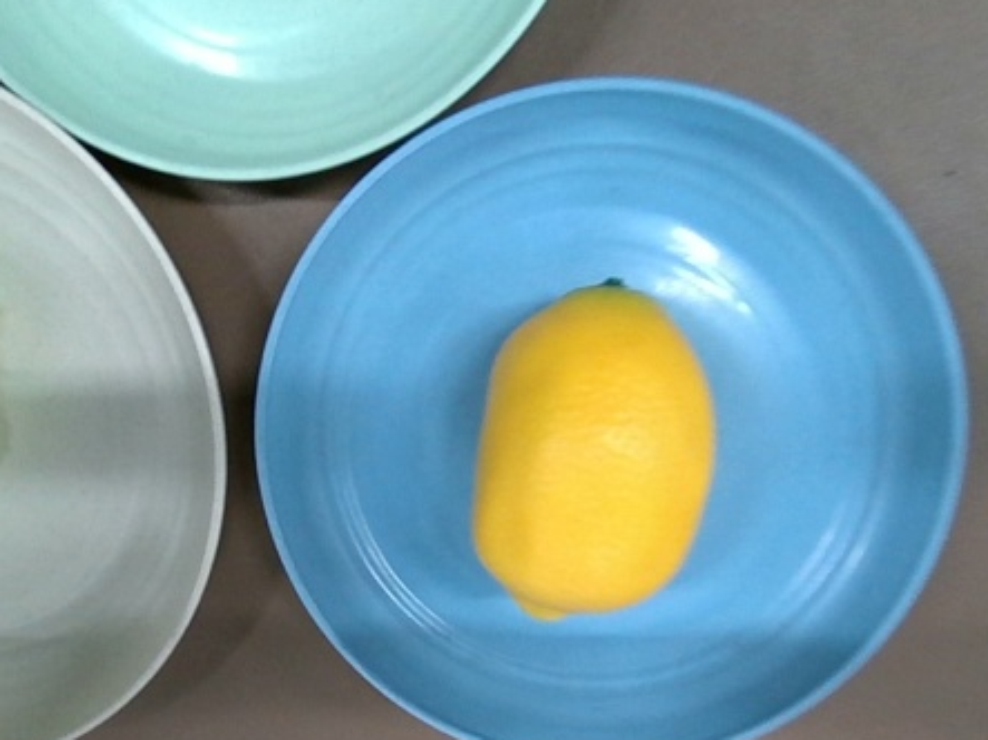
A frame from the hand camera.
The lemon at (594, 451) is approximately 0.057 m in width.
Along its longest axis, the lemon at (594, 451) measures 0.085 m.
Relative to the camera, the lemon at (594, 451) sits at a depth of 0.205 m.
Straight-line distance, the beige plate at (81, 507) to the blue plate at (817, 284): 0.237 m.
